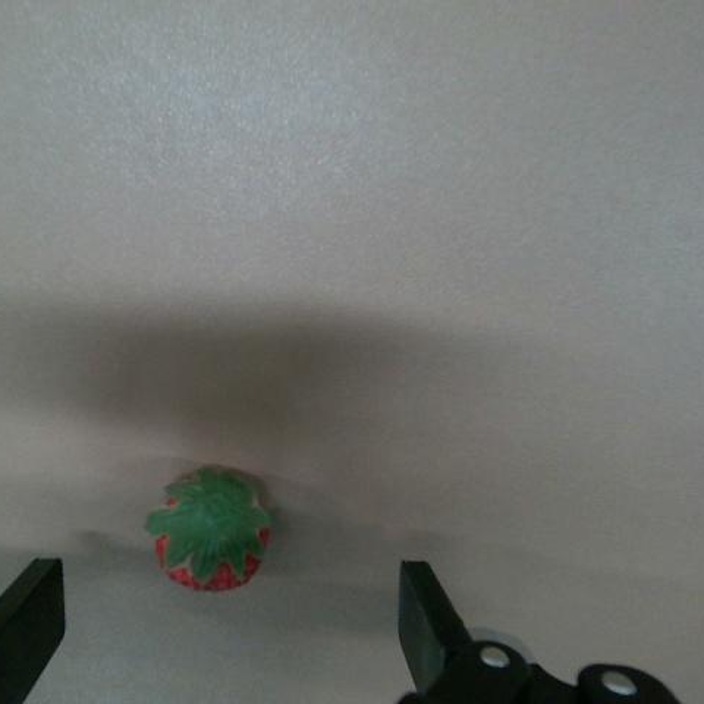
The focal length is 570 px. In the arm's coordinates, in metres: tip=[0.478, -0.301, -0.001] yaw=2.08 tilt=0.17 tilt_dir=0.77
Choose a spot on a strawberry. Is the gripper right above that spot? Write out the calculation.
Strawberry: at (213, 527)
Spot straight below the gripper: (233, 562)
Gap right in the picture ≈ -0.003 m
Gap up in the picture ≈ 0.025 m
Picture right, in the arm's axes = (cos(yaw), sin(yaw)) = (cos(2.08), sin(2.08)) = (-0.487, 0.873)
Picture up, in the arm's axes = (-sin(yaw), cos(yaw)) = (-0.873, -0.487)
Move = gap right * picture right + gap up * picture up = -0.003 * (-0.487, 0.873) + 0.025 * (-0.873, -0.487) = (-0.020, -0.015) m
New position = tip + move = (0.478, -0.301) + (-0.020, -0.015) = (0.458, -0.316) m
Length of the move = sqrt((-0.020)^2 + (-0.015)^2) = 0.025 m
Lined up (within 0.02 m)? 0.025 >= 0.02, so no
